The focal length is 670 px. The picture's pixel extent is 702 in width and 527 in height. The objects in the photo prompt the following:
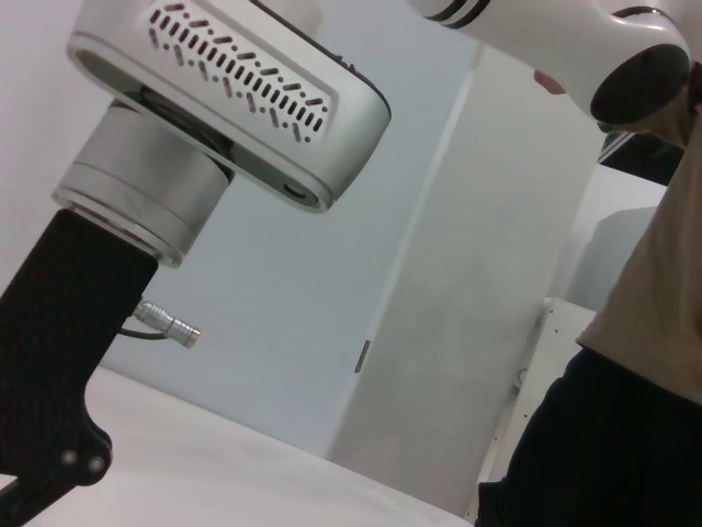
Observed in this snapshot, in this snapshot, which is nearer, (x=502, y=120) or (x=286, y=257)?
(x=286, y=257)

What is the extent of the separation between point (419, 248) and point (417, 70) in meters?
0.875

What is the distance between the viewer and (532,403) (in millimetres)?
1729

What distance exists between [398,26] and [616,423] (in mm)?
552

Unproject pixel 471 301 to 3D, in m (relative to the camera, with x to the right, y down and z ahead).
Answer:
(0.323, 0.089, 1.696)

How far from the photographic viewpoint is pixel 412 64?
32.29 inches

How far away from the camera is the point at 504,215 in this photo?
1.671m

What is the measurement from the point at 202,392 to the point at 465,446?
1.107 metres

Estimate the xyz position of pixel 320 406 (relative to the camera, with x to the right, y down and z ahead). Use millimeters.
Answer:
(-28, 174, 828)

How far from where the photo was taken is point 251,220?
845 mm

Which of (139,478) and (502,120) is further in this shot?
(502,120)

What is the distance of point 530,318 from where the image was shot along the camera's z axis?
1718 millimetres

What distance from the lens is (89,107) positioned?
0.785 meters

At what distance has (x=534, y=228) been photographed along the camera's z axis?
5.509 ft

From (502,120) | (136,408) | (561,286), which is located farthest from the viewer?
(561,286)

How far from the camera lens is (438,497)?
5.856 feet

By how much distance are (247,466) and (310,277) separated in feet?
0.819
